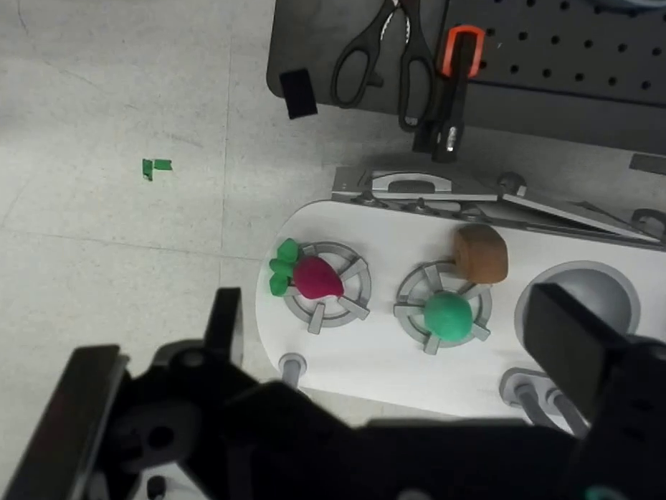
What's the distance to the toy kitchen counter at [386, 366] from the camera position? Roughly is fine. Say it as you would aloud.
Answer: Eighty-six centimetres.
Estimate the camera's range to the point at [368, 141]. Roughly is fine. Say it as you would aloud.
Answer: One hundred nineteen centimetres.
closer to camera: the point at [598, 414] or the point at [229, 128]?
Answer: The point at [598, 414].
